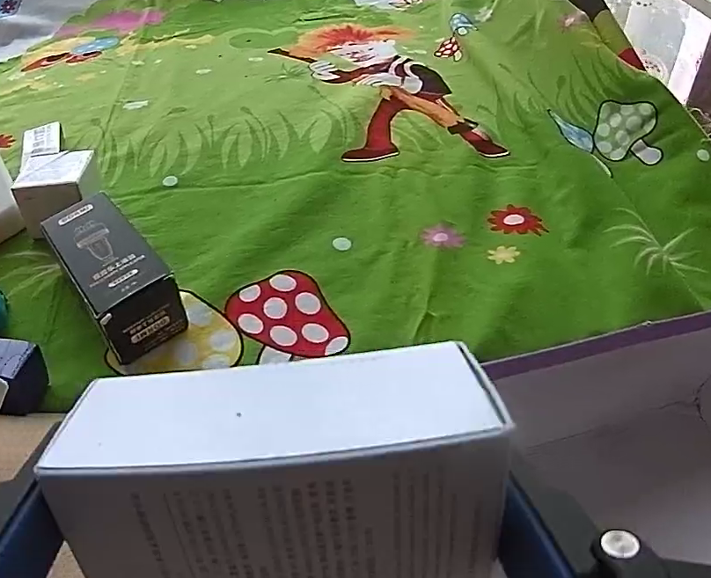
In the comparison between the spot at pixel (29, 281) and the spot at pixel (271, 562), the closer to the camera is the spot at pixel (271, 562).
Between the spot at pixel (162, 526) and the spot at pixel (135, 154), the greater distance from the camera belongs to the spot at pixel (135, 154).
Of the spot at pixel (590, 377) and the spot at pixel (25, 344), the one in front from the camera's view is the spot at pixel (25, 344).
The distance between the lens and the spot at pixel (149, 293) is 0.215 m.
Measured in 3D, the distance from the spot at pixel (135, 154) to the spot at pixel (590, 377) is 0.318 m.
